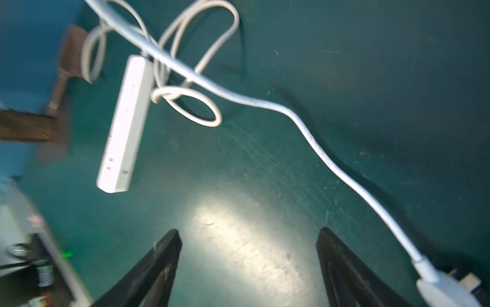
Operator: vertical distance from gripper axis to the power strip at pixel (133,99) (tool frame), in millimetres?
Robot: 21 mm up
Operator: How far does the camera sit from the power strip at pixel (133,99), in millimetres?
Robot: 296 mm
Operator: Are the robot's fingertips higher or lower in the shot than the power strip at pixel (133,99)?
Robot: lower
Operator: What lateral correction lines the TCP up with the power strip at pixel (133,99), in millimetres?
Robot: 195 mm to the left
